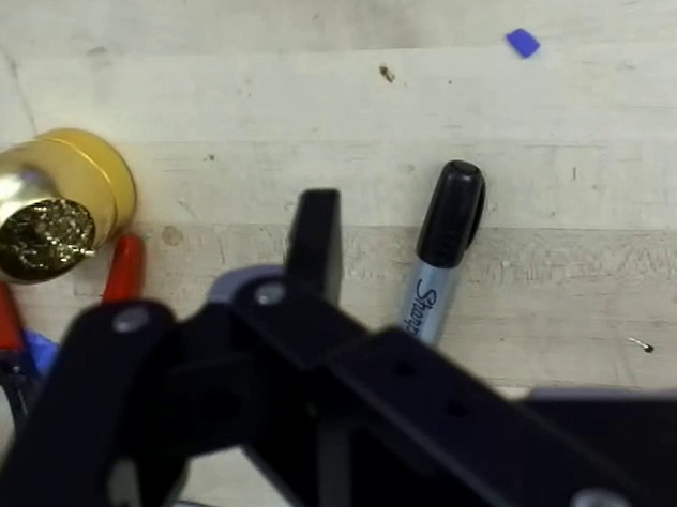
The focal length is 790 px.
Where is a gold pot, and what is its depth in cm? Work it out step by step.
Location: (47, 197)
Endpoints: (11, 148), (74, 266)
Span in the image = sqrt((74 - 11)**2 + (266 - 148)**2) = 134 px
Actual span ~ 6.4 cm
Distance from the camera = focal length * actual span / span in the image = 790 * 6.4 / 134 = 37.7 cm
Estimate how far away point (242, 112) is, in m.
0.394
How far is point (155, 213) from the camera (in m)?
0.421
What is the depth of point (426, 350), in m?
0.095
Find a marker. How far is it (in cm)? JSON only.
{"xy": [457, 197], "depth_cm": 36.6}
